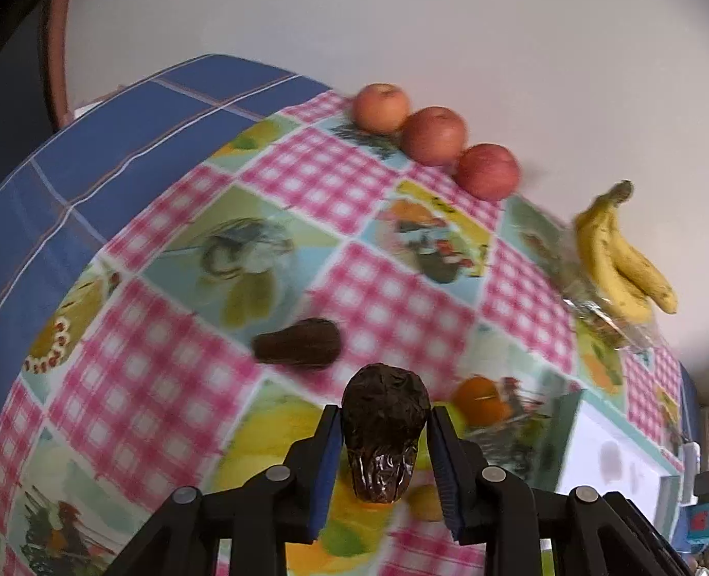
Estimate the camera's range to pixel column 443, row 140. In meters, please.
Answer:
Somewhere near 0.318m.
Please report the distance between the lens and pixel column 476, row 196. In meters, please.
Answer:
0.346m.
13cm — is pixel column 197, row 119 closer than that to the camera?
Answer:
no
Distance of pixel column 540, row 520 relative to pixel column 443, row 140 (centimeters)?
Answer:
I'd say 35.2cm.
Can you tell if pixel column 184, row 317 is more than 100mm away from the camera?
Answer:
yes
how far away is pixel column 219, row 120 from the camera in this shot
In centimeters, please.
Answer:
Estimated at 30.8cm.
